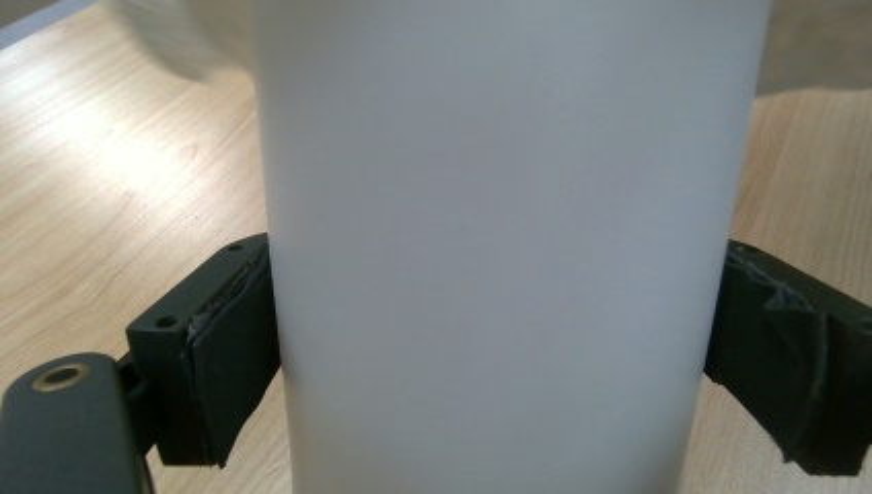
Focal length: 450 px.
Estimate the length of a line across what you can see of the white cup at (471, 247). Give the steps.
True span ~ 6.9 cm
Edges: (272, 247), (722, 247)
Span in the image = 722 - 272 = 450 px
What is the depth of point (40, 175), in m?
0.252
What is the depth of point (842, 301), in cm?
6.7
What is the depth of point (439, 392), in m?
0.064
